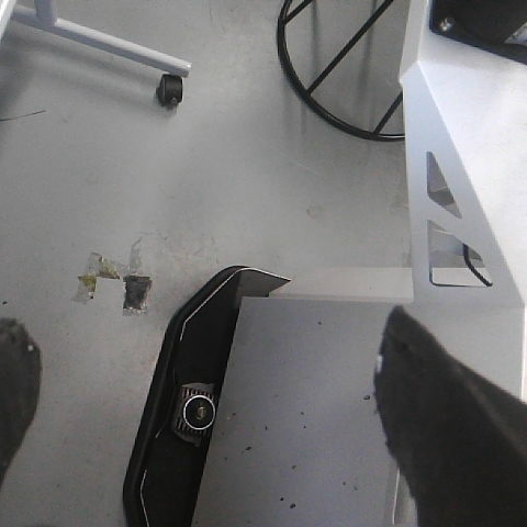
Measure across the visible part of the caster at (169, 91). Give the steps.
True size ≈ 6.1 cm
Edges: (167, 106), (172, 75)
Size in the image = sqrt((172 - 167)^2 + (106 - 75)^2) = 31 px
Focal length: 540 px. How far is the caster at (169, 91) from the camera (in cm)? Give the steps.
Depth = focal length * true size / size in the image = 540 * 6.1 / 31 = 106.3 cm
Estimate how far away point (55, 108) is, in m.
1.046
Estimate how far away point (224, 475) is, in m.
0.806
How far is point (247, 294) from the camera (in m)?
1.007
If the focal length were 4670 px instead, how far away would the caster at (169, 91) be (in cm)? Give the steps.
Depth = focal length * true size / size in the image = 4670 * 6.1 / 31 = 918.9 cm
